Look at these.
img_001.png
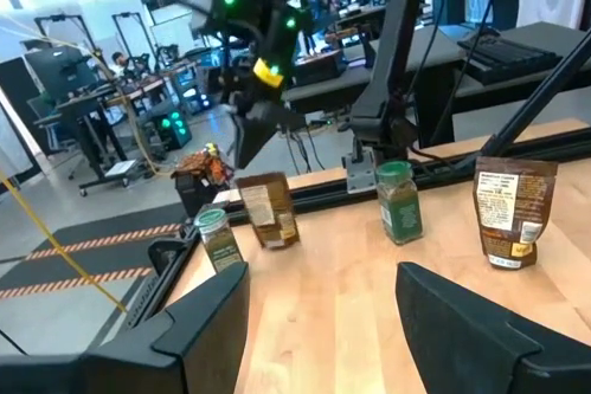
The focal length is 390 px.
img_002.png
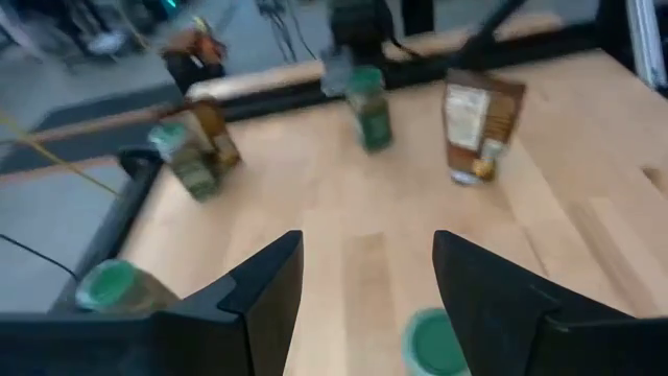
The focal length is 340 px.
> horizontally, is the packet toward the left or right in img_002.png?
right
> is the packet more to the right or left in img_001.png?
right
